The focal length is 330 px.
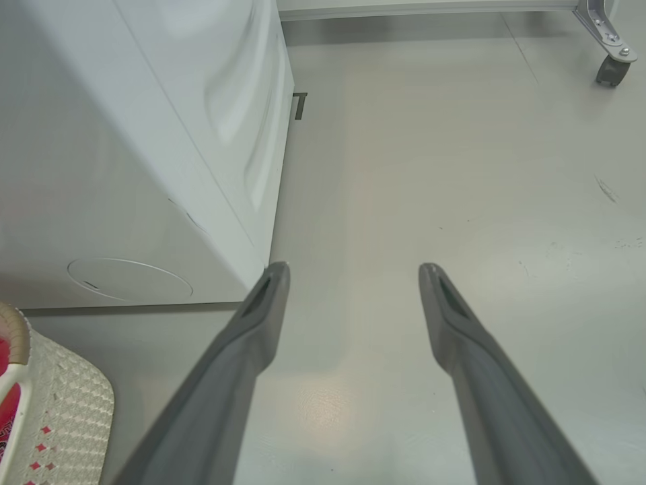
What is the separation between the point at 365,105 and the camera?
1.845 feet

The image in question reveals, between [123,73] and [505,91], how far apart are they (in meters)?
0.585

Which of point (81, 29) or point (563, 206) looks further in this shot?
point (563, 206)

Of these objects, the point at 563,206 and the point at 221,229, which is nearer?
the point at 221,229

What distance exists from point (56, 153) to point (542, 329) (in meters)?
0.421

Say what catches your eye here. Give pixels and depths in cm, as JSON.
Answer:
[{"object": "caster wheel", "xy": [610, 67], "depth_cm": 50.0}, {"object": "basket", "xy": [64, 398], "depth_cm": 26.4}, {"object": "white washing machine", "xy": [112, 168], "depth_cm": 19.2}]

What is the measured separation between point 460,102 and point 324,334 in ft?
1.474

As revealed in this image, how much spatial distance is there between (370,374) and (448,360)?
263mm

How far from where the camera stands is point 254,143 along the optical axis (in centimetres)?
36.1

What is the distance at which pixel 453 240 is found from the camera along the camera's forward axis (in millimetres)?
396

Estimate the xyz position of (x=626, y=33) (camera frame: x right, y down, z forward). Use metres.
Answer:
(0.618, -0.428, 0.608)

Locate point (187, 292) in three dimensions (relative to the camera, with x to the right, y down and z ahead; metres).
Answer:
(-0.136, 0.050, 0.336)

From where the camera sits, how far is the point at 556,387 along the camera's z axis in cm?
29.3

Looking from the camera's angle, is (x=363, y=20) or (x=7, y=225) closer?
(x=7, y=225)

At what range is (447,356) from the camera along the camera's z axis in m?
0.081

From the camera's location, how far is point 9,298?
352 mm

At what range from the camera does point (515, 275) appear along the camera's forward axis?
14.19 inches

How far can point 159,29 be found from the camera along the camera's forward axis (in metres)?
0.201
